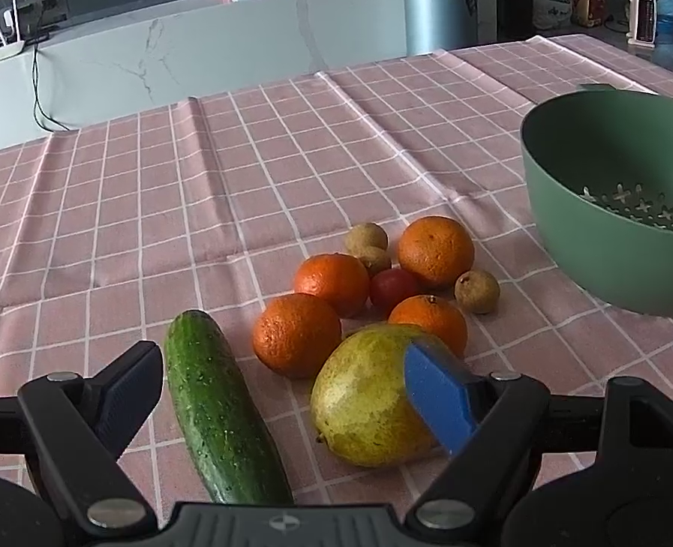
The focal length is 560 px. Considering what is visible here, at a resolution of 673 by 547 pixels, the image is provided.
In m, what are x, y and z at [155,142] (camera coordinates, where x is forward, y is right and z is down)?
(0.566, -0.193, -0.138)

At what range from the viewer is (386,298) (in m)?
0.327

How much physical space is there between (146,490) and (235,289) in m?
0.153

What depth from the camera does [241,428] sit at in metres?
0.243

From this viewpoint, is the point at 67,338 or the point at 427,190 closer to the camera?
the point at 67,338

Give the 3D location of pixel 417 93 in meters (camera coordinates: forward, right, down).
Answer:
(0.610, 0.095, -0.202)

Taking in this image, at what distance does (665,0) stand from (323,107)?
2.293 m

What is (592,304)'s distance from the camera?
1.071 feet

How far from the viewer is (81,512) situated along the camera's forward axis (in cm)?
6.1

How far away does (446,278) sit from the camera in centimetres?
33.3

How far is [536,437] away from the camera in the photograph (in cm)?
8.9

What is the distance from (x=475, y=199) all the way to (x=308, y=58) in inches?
61.33

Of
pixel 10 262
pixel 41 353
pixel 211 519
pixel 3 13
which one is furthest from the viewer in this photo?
pixel 3 13

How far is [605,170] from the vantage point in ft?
1.321

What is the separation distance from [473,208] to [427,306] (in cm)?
14.9

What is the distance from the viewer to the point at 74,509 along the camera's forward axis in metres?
0.062

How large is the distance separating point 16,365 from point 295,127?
35.9cm

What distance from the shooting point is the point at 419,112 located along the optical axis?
1.855 ft

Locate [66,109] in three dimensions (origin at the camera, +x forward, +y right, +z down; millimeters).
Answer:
(1619, -878, -524)

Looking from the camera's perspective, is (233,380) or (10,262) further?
(10,262)

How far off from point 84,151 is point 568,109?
490mm

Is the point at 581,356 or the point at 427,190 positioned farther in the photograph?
the point at 427,190

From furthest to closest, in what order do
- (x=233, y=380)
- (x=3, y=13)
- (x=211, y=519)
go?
1. (x=3, y=13)
2. (x=233, y=380)
3. (x=211, y=519)
